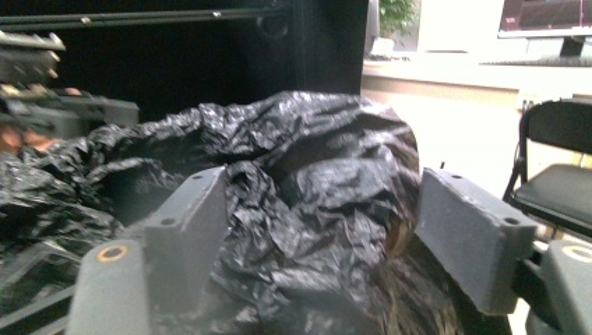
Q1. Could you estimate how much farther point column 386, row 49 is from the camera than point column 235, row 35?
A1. 0.39 meters

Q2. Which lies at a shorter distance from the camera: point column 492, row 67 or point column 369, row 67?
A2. Point column 492, row 67

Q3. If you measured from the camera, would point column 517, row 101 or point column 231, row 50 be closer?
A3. Point column 517, row 101

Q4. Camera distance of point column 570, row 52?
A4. 1.46 meters

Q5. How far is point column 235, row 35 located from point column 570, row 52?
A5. 1.65 meters

